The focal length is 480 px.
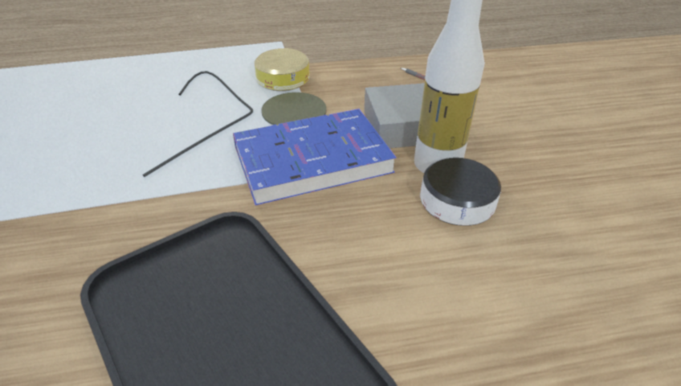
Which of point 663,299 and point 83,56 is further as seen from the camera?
point 83,56

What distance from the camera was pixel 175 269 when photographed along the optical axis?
1.531 feet

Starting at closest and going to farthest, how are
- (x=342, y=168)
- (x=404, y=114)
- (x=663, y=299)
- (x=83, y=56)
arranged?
(x=663, y=299) → (x=342, y=168) → (x=404, y=114) → (x=83, y=56)

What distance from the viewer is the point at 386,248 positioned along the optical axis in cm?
49.3

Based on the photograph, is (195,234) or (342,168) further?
(342,168)

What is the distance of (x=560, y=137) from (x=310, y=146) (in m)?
0.342

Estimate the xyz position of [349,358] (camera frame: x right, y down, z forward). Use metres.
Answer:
(0.008, 0.137, 0.397)

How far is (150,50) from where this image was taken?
2.475m

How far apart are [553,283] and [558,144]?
0.808ft

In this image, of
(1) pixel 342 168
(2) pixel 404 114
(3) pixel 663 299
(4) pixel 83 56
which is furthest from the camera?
(4) pixel 83 56

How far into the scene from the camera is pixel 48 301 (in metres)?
0.442

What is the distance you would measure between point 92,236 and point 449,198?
378mm

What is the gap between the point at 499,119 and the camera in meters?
0.680

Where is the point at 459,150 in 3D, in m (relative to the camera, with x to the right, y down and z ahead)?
(0.140, -0.050, 0.561)

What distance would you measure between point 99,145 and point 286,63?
29.0cm

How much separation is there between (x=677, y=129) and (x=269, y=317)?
0.616m

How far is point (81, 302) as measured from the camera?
1.403 feet

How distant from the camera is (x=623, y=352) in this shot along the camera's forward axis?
40.6 centimetres

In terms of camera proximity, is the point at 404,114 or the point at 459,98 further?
the point at 404,114

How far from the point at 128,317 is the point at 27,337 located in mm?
84

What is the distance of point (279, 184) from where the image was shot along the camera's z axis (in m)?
0.532

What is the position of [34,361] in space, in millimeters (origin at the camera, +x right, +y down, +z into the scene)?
(-255, 140, 396)

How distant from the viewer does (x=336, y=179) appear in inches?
22.07
